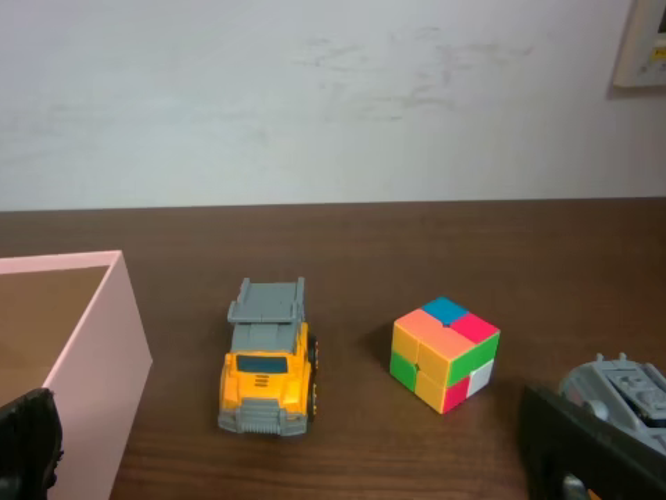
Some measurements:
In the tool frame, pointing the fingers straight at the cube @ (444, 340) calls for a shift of 10.8 centimeters to the right and 10.4 centimeters down.
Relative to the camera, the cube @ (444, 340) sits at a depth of 29.1 centimeters.
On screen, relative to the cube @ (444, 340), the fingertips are lower.
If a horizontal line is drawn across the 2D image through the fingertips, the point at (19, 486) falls below it.
